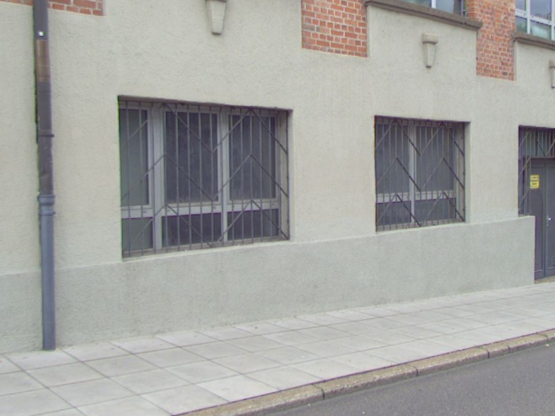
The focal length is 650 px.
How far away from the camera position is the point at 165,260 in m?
6.81

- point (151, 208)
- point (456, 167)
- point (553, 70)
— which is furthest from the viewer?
point (553, 70)

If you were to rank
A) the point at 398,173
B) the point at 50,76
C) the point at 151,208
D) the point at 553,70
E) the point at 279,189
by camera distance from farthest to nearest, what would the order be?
the point at 553,70 > the point at 398,173 > the point at 279,189 > the point at 151,208 > the point at 50,76

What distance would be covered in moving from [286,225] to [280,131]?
3.72 feet

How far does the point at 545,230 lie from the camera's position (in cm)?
1269

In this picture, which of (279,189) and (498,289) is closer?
(279,189)

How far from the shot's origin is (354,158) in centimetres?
872

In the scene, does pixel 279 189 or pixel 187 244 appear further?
pixel 279 189

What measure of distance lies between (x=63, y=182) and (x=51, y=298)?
1.03 m

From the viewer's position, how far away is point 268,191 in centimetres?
812

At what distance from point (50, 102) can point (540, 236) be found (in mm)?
9948

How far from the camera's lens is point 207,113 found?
7.43 m

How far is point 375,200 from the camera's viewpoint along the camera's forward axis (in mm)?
8980

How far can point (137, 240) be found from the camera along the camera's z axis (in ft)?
23.3

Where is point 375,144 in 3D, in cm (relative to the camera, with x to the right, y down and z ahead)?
(136, -85, 897)

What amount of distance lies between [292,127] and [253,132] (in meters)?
0.52

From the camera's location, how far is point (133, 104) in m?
6.81

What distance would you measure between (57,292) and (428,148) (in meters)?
6.06

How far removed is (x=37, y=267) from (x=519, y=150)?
864 cm

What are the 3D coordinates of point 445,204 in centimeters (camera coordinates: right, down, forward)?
(265, -5, 1028)

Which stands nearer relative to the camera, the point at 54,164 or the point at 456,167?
the point at 54,164

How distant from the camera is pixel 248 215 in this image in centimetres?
786

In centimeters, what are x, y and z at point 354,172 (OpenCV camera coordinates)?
(103, -46, 872)
